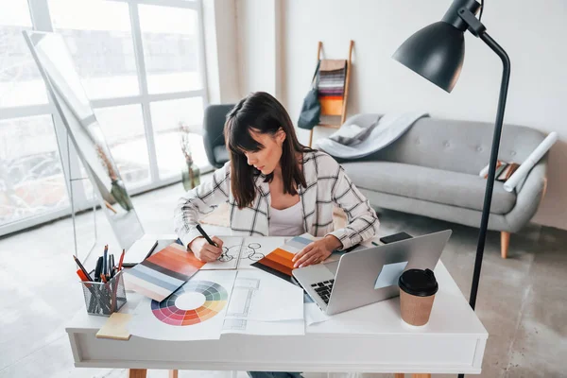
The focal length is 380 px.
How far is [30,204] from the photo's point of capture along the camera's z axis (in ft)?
9.46

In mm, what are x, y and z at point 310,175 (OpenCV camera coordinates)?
(93, -47, 1305)

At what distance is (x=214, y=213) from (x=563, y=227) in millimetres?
2640

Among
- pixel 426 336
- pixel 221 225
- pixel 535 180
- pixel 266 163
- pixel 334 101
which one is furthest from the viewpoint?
pixel 334 101

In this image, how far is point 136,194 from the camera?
350 cm

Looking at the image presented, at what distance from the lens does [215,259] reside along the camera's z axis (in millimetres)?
1035

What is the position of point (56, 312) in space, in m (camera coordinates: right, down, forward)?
(-1.13, 0.61, 1.88)

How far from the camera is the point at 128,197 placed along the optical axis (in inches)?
94.3

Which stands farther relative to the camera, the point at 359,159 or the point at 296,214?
the point at 359,159

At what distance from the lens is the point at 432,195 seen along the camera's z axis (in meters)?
2.56

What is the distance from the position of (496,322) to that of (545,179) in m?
1.02

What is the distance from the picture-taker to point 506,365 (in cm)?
153

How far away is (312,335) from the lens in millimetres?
765

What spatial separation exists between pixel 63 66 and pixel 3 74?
0.82 meters

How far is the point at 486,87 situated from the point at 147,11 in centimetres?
295

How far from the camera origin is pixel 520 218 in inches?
89.5

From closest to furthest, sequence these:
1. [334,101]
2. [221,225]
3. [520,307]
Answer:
[520,307]
[221,225]
[334,101]

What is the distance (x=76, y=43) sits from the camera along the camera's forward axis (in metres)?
2.96

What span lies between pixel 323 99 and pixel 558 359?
280 centimetres

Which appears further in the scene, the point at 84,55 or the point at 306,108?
the point at 306,108

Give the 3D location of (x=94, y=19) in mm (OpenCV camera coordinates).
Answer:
(-1522, -1370, 3043)

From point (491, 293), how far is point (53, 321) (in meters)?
2.23

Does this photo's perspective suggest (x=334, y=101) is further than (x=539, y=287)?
Yes
